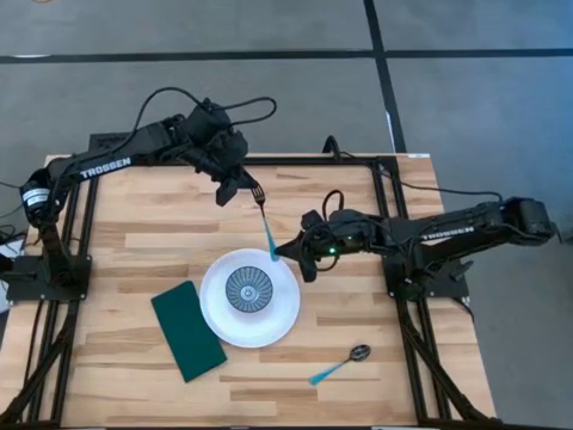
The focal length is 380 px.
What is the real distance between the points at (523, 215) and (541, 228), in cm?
3.6
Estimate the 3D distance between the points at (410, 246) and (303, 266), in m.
0.219
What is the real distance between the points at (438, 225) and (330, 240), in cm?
21.0
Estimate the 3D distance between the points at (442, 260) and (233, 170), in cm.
52.2
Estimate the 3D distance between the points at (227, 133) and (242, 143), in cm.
5.3
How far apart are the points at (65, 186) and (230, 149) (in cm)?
31.8
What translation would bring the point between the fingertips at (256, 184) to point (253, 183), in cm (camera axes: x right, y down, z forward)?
-0.6, -0.2, -1.3
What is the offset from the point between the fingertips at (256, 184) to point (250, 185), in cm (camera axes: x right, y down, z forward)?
-1.4, 0.3, -0.8
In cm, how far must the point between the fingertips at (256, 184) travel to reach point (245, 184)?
3.0
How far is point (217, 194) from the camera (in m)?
0.777
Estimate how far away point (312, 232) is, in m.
0.798
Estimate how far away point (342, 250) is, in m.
0.828
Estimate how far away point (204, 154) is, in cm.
77.5
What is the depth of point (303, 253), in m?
0.807
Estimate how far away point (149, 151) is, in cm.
69.9
